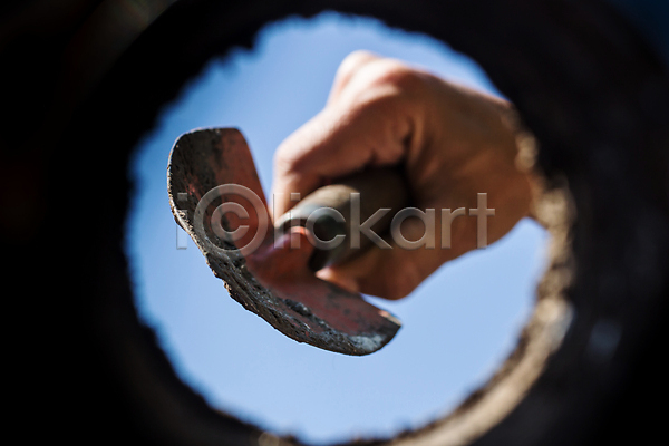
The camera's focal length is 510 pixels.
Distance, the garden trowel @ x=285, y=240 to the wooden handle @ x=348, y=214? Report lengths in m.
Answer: 0.032
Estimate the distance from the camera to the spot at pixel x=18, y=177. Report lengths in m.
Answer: 0.218
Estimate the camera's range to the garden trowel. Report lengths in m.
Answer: 0.158
